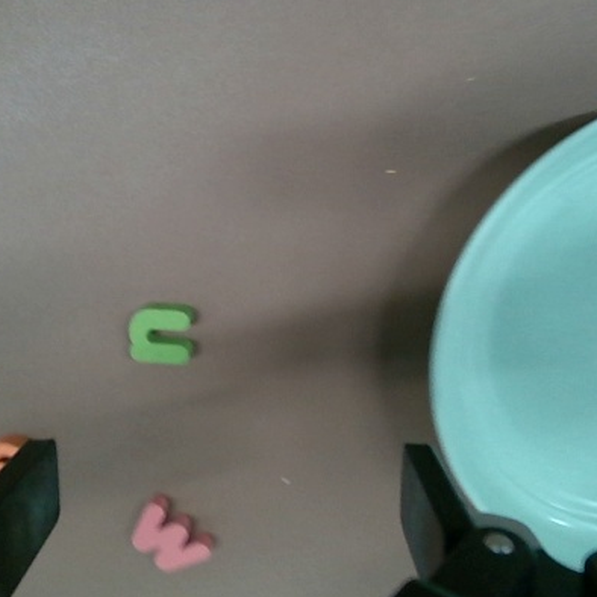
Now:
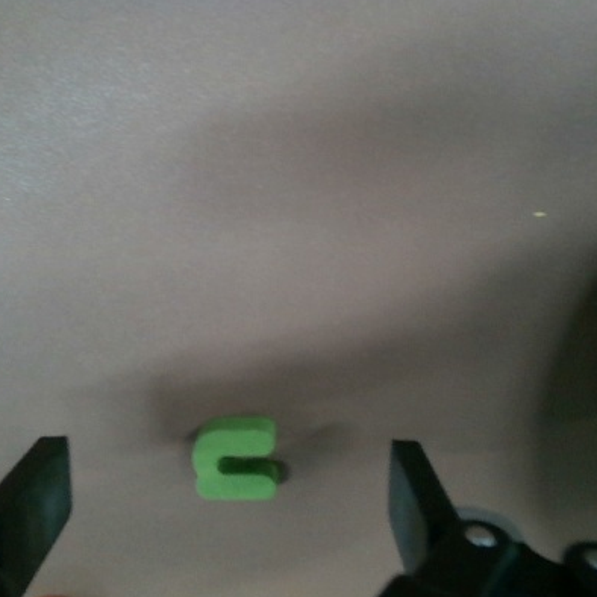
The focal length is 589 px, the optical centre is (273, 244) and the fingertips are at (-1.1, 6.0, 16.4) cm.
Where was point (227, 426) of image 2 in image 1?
[156, 307]
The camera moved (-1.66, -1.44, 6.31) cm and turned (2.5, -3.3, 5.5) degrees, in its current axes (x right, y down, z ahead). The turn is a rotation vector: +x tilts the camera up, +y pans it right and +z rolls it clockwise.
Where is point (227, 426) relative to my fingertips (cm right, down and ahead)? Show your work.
Match in image 1: (156, 307)
Lens distortion: small
Without the rotation = (156, 307) rotated by (-2.5, 3.3, -5.5) degrees = (198, 342)
Parallax in y = 342 - 426 = -84 px
Pixels from centre = 342 - 244 = 98 px
Depth = (focal length * move down - pixels from centre * move ahead) / parallax = (589 * (-1.44) - 98 * 6.31) / (-84) = (-848.16 - 618.38) / (-84) = -1466.54 / (-84) = 17.5 cm
Right of the camera = (x - centre x) * depth / focal length = (227 - 273) * 17.5 / 589 = -1.4 cm
Down from the camera = (y - centre y) * depth / focal length = (426 - 244) * 17.5 / 589 = 5.4 cm
Offset = (right, down, depth) - fingertips = (-1.4, 5.4, 17.5) - (-1.1, 6.0, 16.4) = (-0.3, -0.6, 1.1) cm
Would closing now pinch that exact spot? maybe
